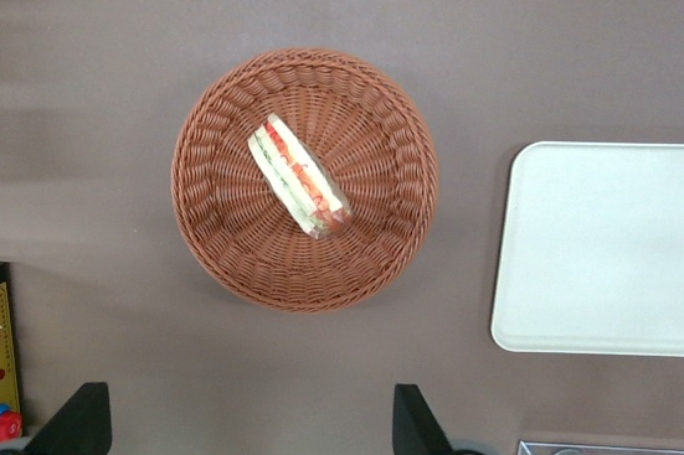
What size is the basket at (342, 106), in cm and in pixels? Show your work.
True span ≈ 28.9 cm
Edges: (304, 48), (304, 311)
Apparent span = 311 - 48 = 263 px
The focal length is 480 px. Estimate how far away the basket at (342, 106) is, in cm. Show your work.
Depth = focal length * true span / apparent span = 480 * 28.9 / 263 = 52.7 cm
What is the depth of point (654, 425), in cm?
64.4
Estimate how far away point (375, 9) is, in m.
0.53
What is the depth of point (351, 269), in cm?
58.0
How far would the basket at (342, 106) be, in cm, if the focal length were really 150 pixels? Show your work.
Depth = focal length * true span / apparent span = 150 * 28.9 / 263 = 16.5 cm
